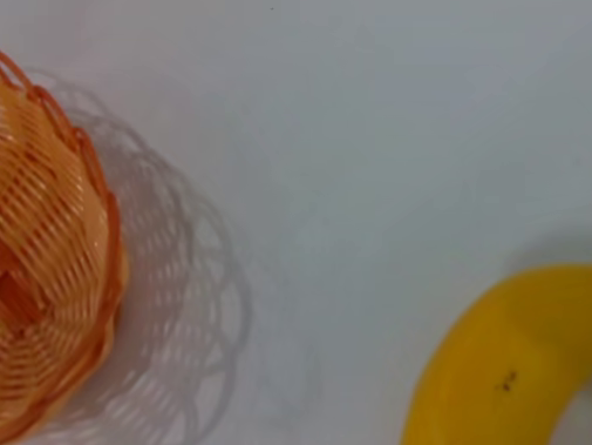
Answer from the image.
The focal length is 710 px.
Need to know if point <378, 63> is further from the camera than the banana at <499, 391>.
yes

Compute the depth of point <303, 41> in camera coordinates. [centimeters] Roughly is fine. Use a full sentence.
Point <303, 41> is at a depth of 28 centimeters.

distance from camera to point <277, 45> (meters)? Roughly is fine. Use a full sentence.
Point <277, 45> appears at a camera distance of 0.29 meters.

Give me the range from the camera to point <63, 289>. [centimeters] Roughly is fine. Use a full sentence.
The depth of point <63, 289> is 26 centimeters.

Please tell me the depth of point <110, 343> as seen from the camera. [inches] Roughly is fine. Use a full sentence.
The depth of point <110, 343> is 9 inches.

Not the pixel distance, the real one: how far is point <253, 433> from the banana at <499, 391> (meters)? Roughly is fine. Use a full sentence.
From point <253, 433> to the banana at <499, 391> it is 0.08 meters.

